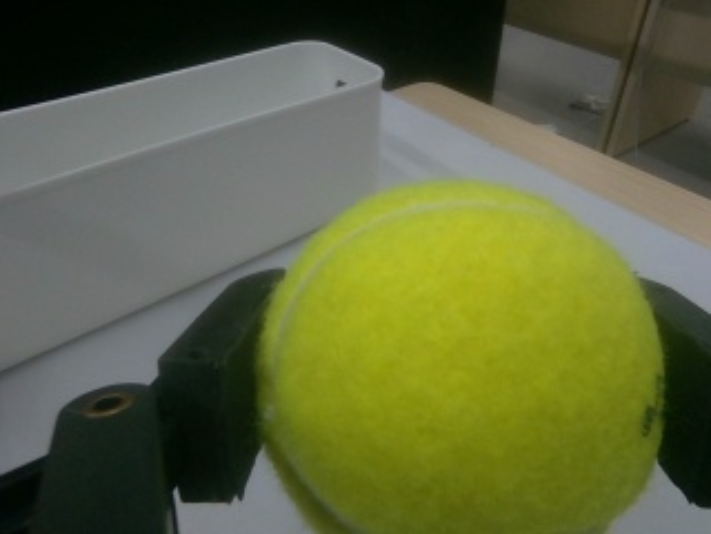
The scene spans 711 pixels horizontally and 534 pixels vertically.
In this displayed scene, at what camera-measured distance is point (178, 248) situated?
28.1cm

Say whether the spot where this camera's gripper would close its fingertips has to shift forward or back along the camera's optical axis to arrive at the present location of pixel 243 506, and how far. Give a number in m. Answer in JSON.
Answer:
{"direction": "forward", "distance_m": 0.095}

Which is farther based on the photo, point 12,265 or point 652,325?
point 12,265

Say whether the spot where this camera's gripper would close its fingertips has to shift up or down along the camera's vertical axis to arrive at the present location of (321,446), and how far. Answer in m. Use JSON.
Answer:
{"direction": "down", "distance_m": 0.019}

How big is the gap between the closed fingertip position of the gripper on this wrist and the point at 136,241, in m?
0.204

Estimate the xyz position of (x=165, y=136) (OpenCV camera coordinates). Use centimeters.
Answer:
(-12.4, -8.6, 33.0)

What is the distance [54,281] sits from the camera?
0.251 meters

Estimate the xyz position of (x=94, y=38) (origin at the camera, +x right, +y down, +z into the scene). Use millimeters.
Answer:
(-434, -382, 845)

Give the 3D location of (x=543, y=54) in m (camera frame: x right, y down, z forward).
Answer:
(0.997, -1.127, 2.471)

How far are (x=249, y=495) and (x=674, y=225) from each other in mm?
363

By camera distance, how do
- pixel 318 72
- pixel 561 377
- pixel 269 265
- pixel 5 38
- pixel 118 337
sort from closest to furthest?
1. pixel 561 377
2. pixel 118 337
3. pixel 269 265
4. pixel 318 72
5. pixel 5 38

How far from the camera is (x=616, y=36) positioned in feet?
4.822

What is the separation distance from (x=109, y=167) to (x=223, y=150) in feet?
0.179

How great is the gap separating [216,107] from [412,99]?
0.287 metres

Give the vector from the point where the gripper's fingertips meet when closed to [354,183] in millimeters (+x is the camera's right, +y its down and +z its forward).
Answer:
(-19, -64, 222)

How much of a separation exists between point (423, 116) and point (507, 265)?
442 millimetres

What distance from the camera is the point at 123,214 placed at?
25.3 cm

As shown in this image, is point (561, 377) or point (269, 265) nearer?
point (561, 377)

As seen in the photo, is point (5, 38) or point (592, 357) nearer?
point (592, 357)

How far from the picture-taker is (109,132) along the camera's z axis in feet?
1.020

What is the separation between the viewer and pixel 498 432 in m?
0.065

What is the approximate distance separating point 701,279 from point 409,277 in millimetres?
305

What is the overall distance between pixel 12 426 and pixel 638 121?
1904 mm

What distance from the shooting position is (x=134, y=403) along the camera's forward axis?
6.7cm

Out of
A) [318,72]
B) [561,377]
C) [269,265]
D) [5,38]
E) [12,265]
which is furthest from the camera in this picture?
[5,38]

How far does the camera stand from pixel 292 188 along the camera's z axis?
30.4 cm

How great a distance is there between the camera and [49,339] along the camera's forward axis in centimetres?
26.8
